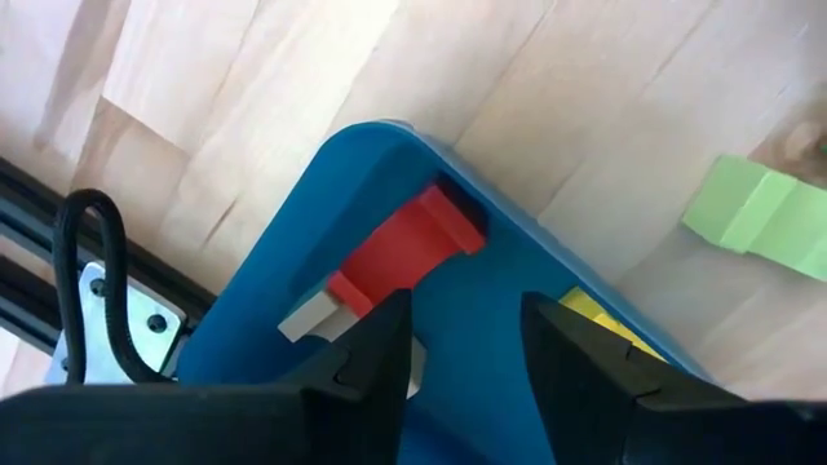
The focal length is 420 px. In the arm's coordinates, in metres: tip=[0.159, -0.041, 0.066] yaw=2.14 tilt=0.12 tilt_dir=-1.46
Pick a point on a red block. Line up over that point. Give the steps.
Red block: pixel (403, 246)
Spot straight below the gripper: (459, 244)
Error right in the picture ≈ -0.022 m
Error up in the picture ≈ -0.003 m
Picture right, in the arm's axes = (cos(yaw), sin(yaw)) = (cos(2.14), sin(2.14)) = (-0.539, 0.842)
Picture up, in the arm's axes = (-sin(yaw), cos(yaw)) = (-0.842, -0.539)
Move = error right × picture right + error up × picture up = -0.022 × (-0.539, 0.842) + (-0.003) × (-0.842, -0.539) = (0.014, -0.017) m
New position = tip + move = (0.159, -0.041) + (0.014, -0.017) = (0.173, -0.058) m
Length of the move = √(0.014² + (-0.017)²) = 0.022 m
Already lined up (within 0.02 m)? 0.022 ≥ 0.02, so no
